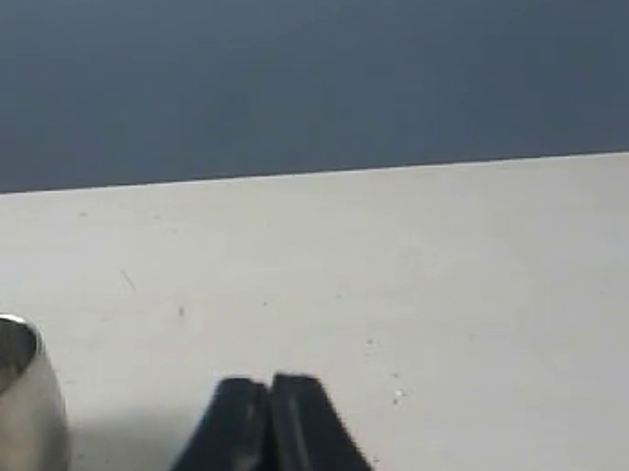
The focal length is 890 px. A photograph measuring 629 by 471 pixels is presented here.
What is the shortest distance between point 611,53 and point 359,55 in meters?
0.265

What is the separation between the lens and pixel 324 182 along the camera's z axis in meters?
0.689

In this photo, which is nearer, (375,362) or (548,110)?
(375,362)

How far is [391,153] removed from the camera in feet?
3.210

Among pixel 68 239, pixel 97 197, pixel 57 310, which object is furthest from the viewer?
pixel 97 197

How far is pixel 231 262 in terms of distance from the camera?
59.8cm

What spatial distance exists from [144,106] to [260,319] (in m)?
0.451

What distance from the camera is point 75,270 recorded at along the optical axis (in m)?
0.599

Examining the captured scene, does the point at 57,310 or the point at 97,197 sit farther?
the point at 97,197

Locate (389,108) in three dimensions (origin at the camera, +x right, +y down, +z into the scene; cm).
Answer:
(8.0, -13.5, 95.1)

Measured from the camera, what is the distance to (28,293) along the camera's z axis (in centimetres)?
57.8

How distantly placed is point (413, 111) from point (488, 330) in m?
0.474

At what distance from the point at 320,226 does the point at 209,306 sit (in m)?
0.116

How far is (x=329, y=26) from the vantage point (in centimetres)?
89.8

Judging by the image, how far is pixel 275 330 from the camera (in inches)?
20.88

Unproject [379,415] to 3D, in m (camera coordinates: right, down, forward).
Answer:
(0.033, 0.092, 0.464)

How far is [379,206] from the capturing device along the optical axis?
65.3 cm

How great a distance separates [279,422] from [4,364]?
0.358 meters

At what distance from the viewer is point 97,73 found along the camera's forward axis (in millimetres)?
902

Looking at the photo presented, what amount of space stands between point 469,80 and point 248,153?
0.247 meters

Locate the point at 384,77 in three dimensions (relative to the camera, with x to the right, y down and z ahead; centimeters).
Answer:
(7.3, -16.5, 93.2)

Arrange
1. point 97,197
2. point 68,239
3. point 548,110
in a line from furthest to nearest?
1. point 548,110
2. point 97,197
3. point 68,239

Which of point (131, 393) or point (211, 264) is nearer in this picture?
point (131, 393)
